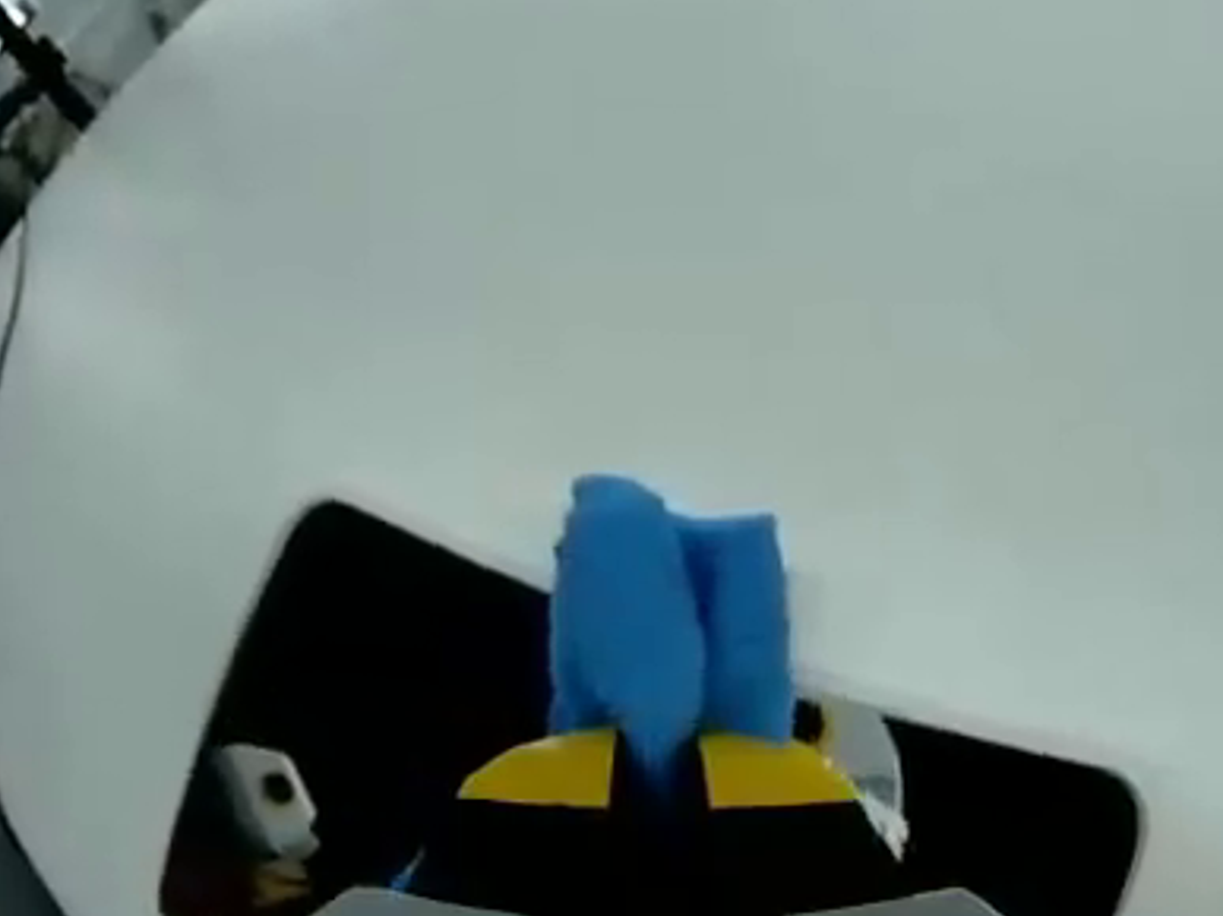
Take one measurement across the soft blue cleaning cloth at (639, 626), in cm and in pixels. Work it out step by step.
Physical span ≈ 4.1 cm
Endpoints: (551, 626), (785, 626)
Span in pixels = 785 - 551 = 234 px
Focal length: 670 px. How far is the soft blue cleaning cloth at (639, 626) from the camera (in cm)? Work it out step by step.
Depth = focal length * physical span / span in pixels = 670 * 4.1 / 234 = 11.7 cm
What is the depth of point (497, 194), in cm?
21.8
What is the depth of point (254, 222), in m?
0.258
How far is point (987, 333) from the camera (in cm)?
15.3
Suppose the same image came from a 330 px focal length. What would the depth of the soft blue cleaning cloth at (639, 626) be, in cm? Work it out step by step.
Depth = focal length * physical span / span in pixels = 330 * 4.1 / 234 = 5.8 cm
